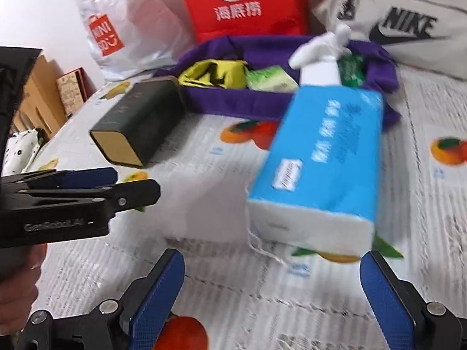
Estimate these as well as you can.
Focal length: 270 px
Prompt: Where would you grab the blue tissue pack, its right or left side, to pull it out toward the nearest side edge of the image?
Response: Right

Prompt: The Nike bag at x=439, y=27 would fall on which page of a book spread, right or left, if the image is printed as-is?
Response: Right

